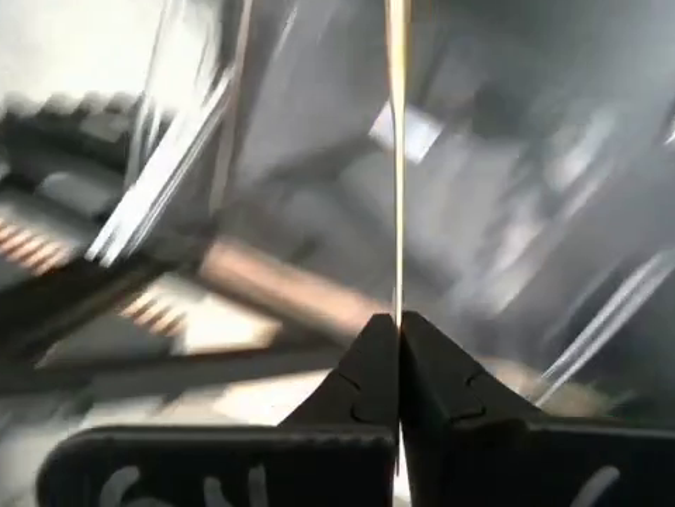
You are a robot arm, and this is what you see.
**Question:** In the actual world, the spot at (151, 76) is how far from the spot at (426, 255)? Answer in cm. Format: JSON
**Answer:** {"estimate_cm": 26}

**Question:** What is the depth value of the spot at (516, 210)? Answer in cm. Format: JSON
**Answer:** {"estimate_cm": 30}

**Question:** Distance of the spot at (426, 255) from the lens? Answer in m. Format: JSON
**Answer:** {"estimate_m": 0.33}

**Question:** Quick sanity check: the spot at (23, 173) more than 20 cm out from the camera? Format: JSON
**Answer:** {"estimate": true}

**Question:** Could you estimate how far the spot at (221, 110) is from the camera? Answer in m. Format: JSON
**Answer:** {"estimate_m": 0.35}

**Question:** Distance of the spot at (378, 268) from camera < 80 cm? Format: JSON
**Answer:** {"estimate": true}

